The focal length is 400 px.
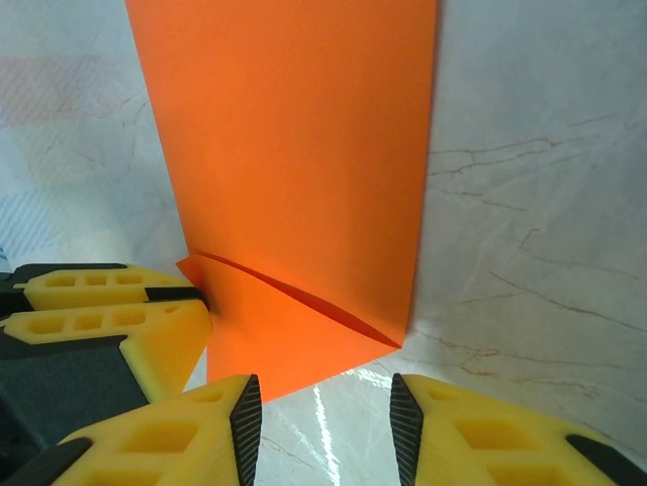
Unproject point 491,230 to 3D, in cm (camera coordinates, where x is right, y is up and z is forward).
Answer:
(3.3, 0.3, 7.6)

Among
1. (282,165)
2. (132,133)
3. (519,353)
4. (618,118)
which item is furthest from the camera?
(132,133)

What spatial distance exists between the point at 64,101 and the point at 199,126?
0.118 metres

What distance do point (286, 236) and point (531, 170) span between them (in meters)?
0.067

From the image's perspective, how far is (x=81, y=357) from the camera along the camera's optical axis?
0.115 meters

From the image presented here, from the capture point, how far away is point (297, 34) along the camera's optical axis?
0.293ft

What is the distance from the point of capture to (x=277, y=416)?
0.532 feet

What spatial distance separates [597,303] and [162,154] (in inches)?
5.57

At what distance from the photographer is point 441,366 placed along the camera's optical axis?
9.6cm

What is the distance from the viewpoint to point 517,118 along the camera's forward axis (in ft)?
0.218

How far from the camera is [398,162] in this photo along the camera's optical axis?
84 mm

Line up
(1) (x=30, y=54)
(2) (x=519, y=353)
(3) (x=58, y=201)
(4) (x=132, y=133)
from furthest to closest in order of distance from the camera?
1. (3) (x=58, y=201)
2. (1) (x=30, y=54)
3. (4) (x=132, y=133)
4. (2) (x=519, y=353)

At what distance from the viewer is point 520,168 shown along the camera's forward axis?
0.069m

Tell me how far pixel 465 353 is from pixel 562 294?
2.7cm

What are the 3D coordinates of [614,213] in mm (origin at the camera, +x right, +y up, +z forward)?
(47, 5, 62)

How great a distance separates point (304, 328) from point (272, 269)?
0.069 ft

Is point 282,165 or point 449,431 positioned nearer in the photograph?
point 449,431

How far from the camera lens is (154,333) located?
0.420 feet

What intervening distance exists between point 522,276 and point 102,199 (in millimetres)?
204

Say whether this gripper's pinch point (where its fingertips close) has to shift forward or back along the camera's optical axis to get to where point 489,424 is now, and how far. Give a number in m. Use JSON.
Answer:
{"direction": "back", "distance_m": 0.024}

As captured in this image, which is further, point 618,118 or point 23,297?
point 23,297

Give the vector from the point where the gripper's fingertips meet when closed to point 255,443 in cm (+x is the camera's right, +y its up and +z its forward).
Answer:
(-1.6, -1.0, -0.3)

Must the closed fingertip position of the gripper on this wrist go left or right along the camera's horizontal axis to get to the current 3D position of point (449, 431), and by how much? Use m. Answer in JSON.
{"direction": "right", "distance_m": 0.020}

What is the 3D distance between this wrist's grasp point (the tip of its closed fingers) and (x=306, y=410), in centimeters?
5.9

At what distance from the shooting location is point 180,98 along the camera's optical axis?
12.8 centimetres

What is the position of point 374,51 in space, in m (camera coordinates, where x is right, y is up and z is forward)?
(0.011, 0.038, 0.079)

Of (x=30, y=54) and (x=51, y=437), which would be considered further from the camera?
(x=30, y=54)
